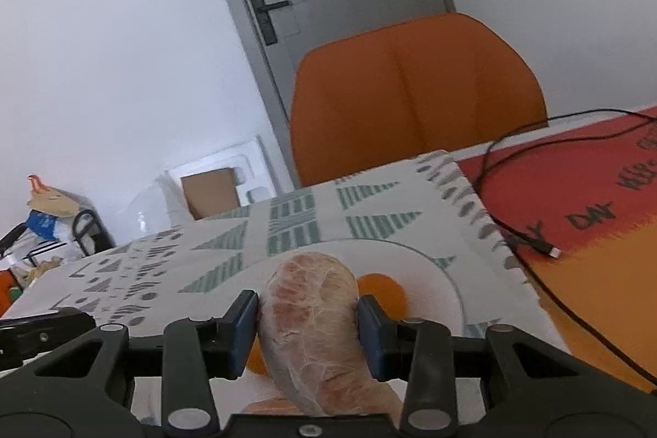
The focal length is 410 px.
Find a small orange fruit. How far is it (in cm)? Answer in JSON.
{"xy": [385, 285], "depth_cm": 25.5}
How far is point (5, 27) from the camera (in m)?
1.459
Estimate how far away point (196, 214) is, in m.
1.798
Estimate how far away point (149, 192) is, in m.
1.659
